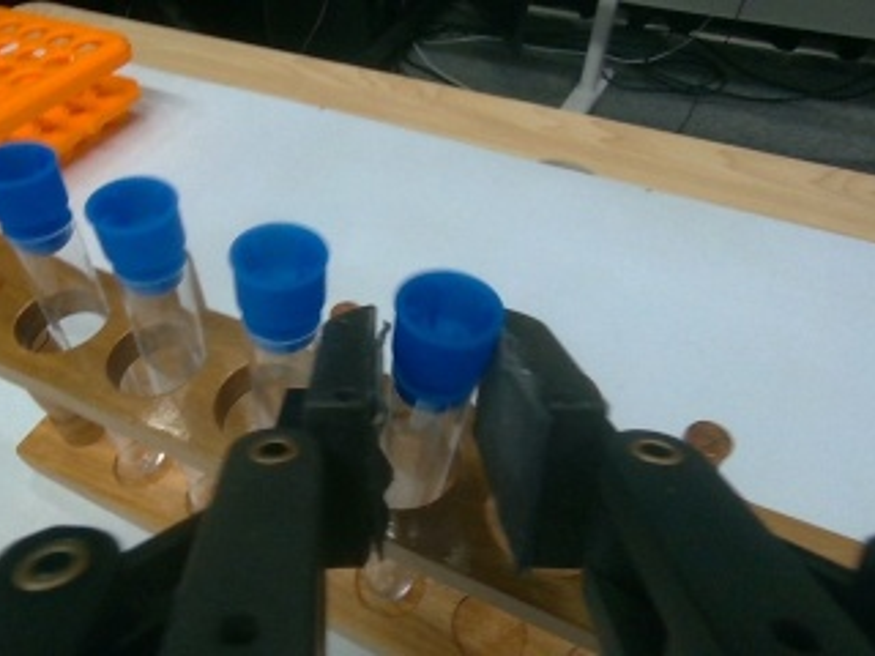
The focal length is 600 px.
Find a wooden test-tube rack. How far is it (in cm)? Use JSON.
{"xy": [509, 605], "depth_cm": 9.7}
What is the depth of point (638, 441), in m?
0.070
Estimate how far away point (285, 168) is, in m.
0.334
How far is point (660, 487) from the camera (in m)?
0.062
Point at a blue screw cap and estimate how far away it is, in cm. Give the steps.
Location: (277, 252)
Endpoints: (236, 287), (324, 287)
Span in pixels = 324 - 236 = 88 px
Real span ~ 1.4 cm
Distance = focal length * real span / span in pixels = 600 * 1.4 / 88 = 9.5 cm
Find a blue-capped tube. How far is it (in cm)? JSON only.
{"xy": [132, 209], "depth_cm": 11.1}
